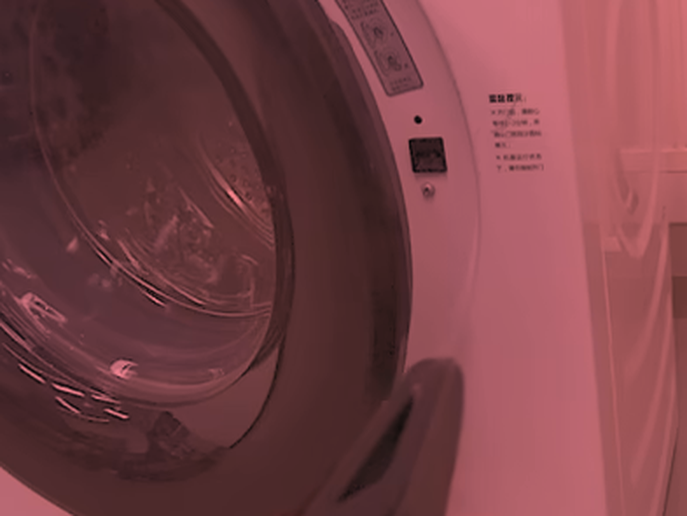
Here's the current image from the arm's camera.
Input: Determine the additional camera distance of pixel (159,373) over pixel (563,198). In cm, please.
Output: 17.7
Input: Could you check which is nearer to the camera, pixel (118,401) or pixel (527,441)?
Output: pixel (527,441)
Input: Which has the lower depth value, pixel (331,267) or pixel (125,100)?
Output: pixel (331,267)
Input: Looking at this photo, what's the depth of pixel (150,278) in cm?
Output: 67.6
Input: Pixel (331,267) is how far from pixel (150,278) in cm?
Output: 21.9
